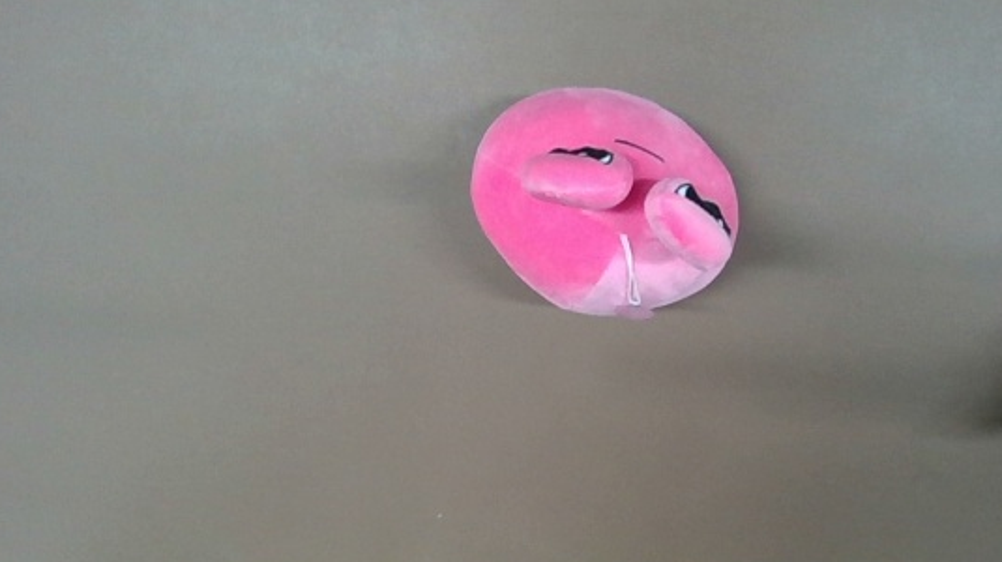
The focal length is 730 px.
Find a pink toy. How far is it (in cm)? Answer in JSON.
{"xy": [604, 201], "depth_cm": 39.6}
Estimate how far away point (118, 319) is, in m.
0.609
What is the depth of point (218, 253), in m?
0.590
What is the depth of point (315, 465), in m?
0.641
